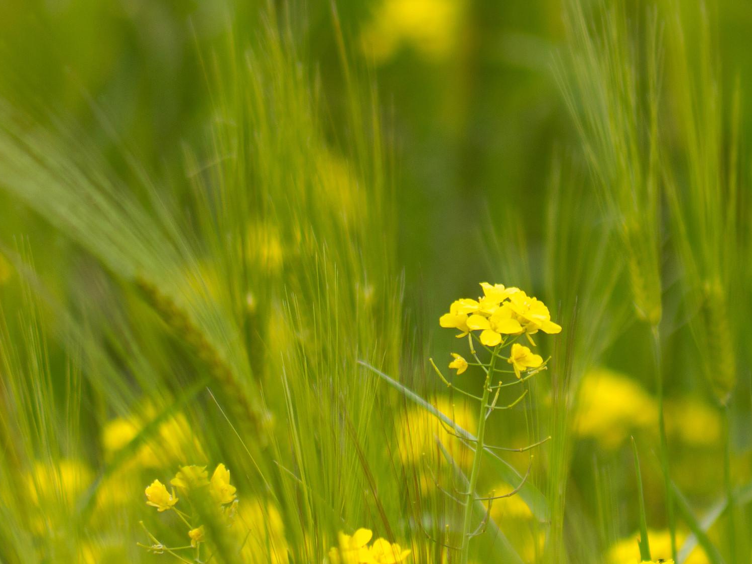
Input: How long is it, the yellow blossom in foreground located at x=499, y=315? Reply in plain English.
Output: The length of the yellow blossom in foreground located at x=499, y=315 is about 4.2 centimetres.
